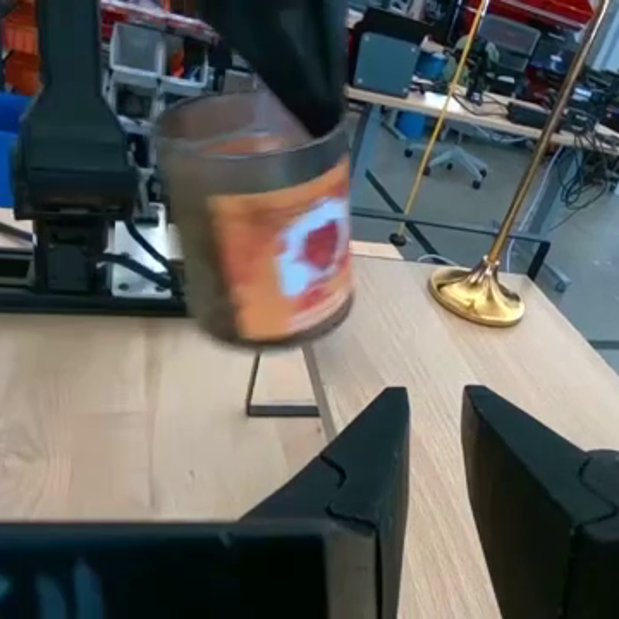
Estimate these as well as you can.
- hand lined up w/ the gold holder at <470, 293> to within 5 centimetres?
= No
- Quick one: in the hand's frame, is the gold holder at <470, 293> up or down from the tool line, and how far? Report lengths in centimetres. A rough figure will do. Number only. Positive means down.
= 6
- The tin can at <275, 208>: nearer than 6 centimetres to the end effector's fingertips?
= No
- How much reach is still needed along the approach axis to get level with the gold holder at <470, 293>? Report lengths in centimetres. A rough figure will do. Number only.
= 25
